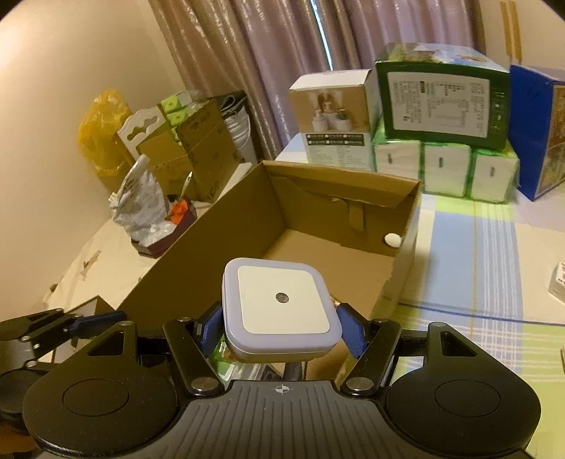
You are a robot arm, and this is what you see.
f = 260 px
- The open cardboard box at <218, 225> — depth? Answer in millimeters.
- roughly 319 mm
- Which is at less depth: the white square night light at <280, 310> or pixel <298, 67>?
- the white square night light at <280, 310>
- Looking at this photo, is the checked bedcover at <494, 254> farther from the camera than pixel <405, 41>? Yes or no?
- no
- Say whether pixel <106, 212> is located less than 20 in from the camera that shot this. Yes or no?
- no
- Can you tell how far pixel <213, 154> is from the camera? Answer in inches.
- roughly 47 in
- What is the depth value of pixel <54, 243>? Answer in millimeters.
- roughly 1088 mm
